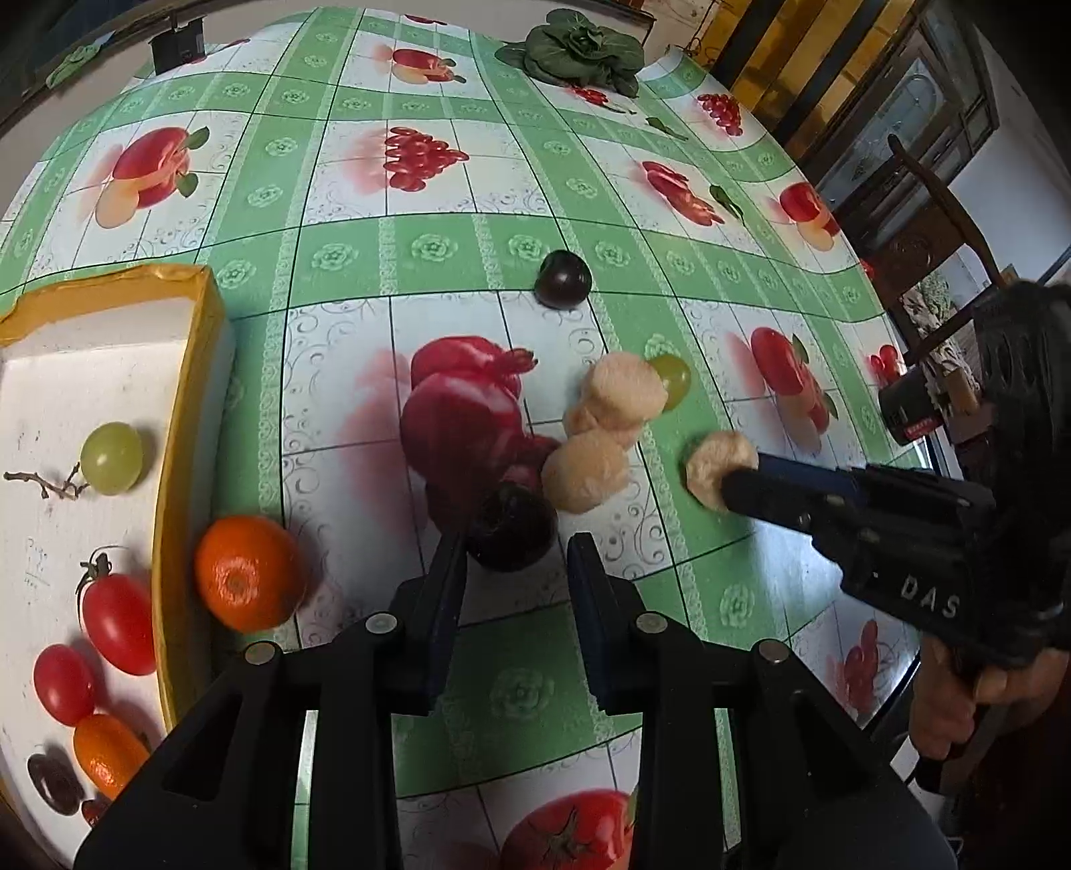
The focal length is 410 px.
I need to know which is nearer the camera, the dark fruit @ <515, 524> or the green grape @ <675, 373>. Answer: the dark fruit
Would a 1 cm slot accommodate the dark fruit @ <515, 524> widthwise? (Y/N) Answer: N
Find the depth of the small orange fruit @ <251, 575>. Measure in cm. Answer: 9.1 cm
